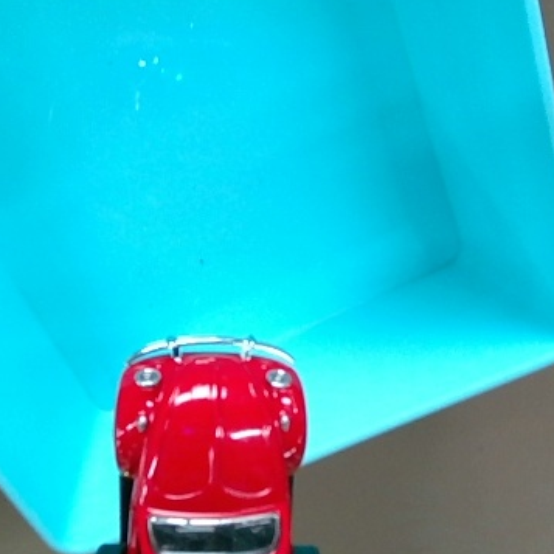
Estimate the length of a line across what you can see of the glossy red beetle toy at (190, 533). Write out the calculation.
True span ≈ 3.7 cm
Edge pixels: (126, 533), (290, 533)
Span in pixels = 290 − 126 = 164 px
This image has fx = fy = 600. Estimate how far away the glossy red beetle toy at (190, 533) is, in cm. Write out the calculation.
Distance = focal length × true span ÷ span in pixels = 600 × 3.7 ÷ 164 = 13.5 cm
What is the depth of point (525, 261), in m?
0.259
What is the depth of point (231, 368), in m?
0.151
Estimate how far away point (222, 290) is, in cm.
31.7
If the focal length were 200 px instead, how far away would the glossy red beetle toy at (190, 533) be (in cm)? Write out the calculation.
Distance = focal length × true span ÷ span in pixels = 200 × 3.7 ÷ 164 = 4.5 cm
